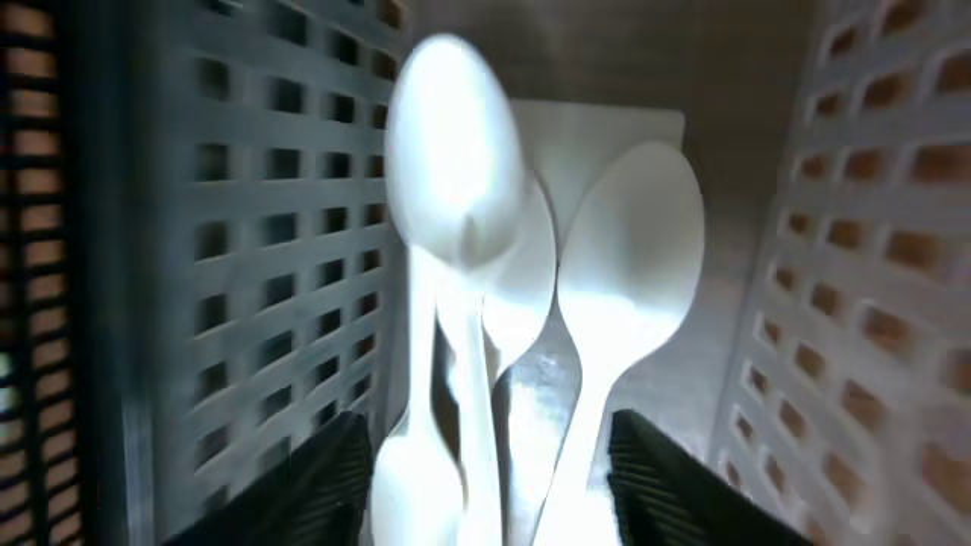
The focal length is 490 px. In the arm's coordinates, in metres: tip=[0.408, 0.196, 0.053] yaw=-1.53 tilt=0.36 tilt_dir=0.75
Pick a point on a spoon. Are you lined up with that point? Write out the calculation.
Spoon: at (634, 240)
Going straight down, the gripper lands at: (526, 356)
Error right in the image: about 0.030 m
Error up in the image: about 0.036 m
Image right, in the arm's axes = (cos(yaw), sin(yaw)) = (cos(-1.53), sin(-1.53)) = (0.041, -0.999)
Image up, in the arm's axes = (-sin(yaw), cos(yaw)) = (0.999, 0.041)
Move = error right * image right + error up * image up = 0.030 * (0.041, -0.999) + 0.036 * (0.999, 0.041) = (0.037, -0.028) m
Goal = tip + move = (0.408, 0.196) + (0.037, -0.028) = (0.445, 0.168) m
Length of the move = sqrt(0.037^2 + (-0.028)^2) = 0.046 m
Lined up (within 0.02 m)? 0.046 >= 0.02, so no
